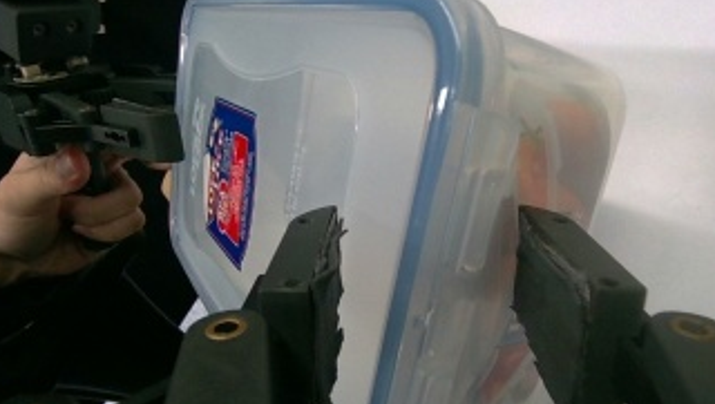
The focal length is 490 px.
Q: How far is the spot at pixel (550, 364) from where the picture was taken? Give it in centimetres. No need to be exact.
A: Roughly 8 centimeters.
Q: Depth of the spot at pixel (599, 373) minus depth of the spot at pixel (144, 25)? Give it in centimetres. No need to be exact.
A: Roughly -108 centimeters.
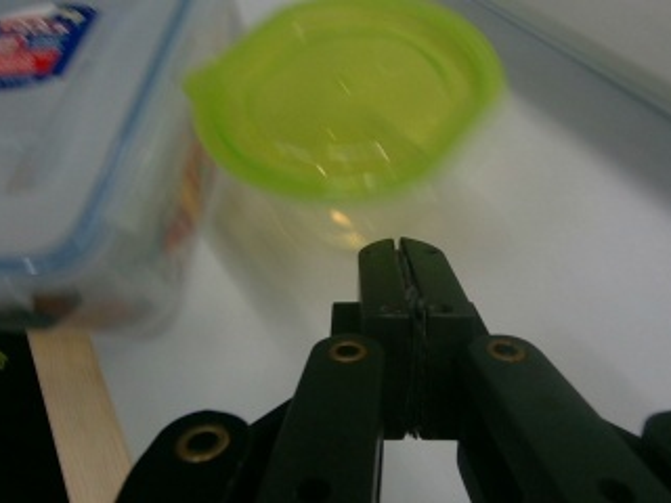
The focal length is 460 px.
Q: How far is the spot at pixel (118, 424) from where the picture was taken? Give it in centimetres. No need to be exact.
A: Roughly 18 centimeters.
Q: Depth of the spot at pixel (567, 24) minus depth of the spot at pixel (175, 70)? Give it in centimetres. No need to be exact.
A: Roughly 5 centimeters.
